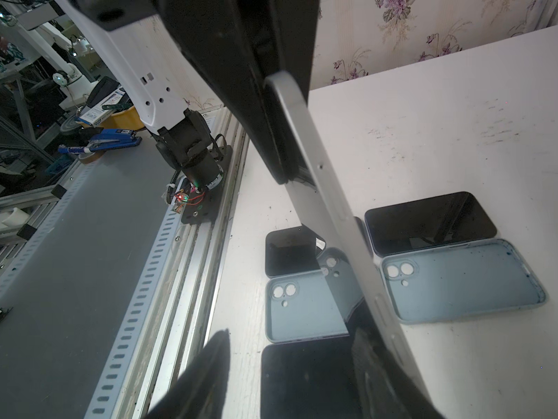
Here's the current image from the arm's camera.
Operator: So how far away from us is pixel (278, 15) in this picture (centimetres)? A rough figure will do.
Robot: It's 8 cm away.
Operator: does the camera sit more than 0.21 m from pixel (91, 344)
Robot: yes
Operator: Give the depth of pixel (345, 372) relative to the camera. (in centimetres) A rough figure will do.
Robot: Depth: 24 cm.
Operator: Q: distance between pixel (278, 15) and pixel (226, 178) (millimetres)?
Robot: About 434 mm.
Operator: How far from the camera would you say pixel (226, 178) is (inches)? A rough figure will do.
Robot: I'd estimate 20 in.
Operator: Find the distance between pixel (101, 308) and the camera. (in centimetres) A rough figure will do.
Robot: 40 cm.
